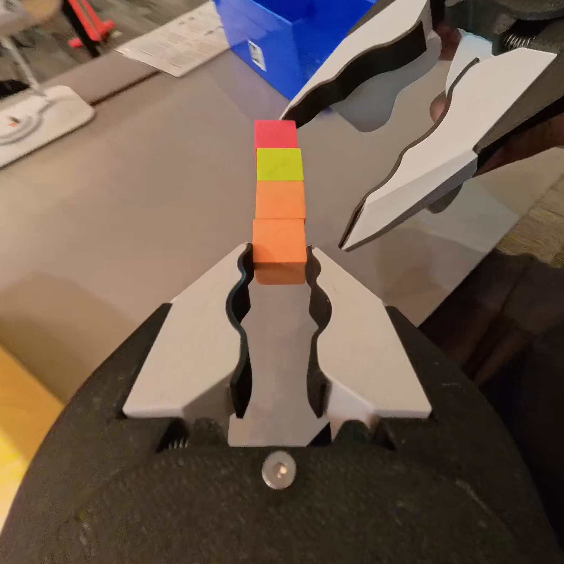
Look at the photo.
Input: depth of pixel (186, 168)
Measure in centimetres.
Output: Close to 36.3 cm.
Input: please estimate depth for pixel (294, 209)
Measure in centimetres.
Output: I'd say 14.4 cm.
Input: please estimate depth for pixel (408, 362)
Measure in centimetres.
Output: Somewhere near 7.5 cm.
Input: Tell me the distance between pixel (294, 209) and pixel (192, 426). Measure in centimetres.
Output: The distance is about 10.9 cm.
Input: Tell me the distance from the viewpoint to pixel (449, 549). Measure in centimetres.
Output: 4.2 cm, roughly.
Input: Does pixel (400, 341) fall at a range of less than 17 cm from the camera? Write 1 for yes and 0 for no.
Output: 1
